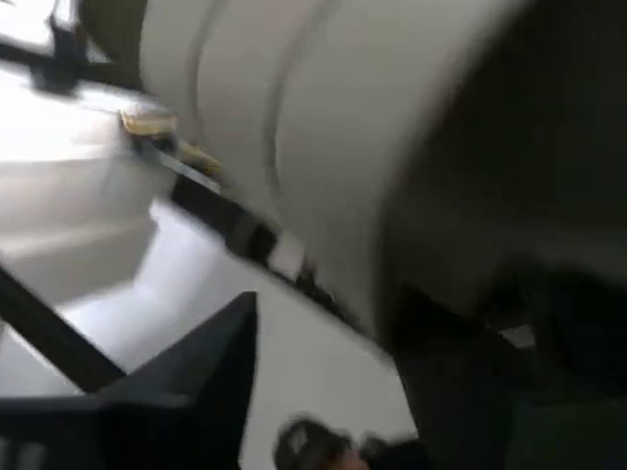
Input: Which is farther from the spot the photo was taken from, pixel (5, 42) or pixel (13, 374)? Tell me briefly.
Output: Of pixel (5, 42) and pixel (13, 374), the one with the larger depth is pixel (13, 374).
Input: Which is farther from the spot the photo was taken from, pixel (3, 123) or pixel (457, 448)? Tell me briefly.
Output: Of pixel (3, 123) and pixel (457, 448), the one with the larger depth is pixel (3, 123).
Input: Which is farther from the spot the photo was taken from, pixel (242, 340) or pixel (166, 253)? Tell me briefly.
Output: Of pixel (242, 340) and pixel (166, 253), the one with the larger depth is pixel (166, 253).
